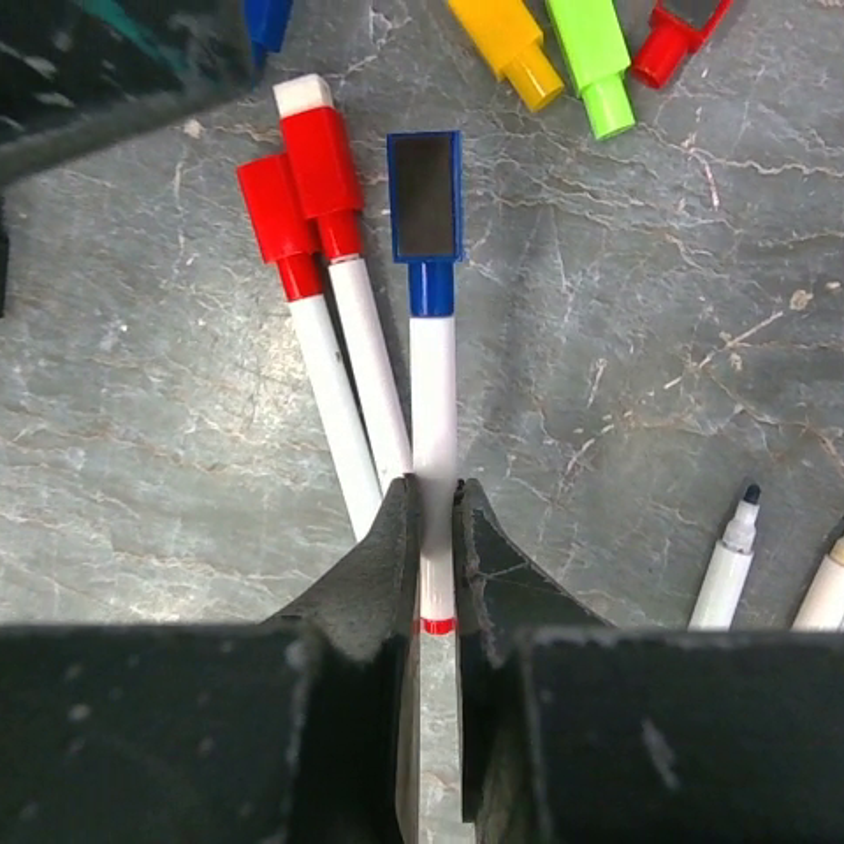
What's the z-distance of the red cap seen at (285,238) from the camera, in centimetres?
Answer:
16.3
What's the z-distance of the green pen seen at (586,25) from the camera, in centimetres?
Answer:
14.3
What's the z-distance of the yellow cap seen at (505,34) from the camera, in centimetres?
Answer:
14.7
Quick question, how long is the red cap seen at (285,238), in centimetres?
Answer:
3.3
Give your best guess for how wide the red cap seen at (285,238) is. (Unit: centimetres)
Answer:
1.3
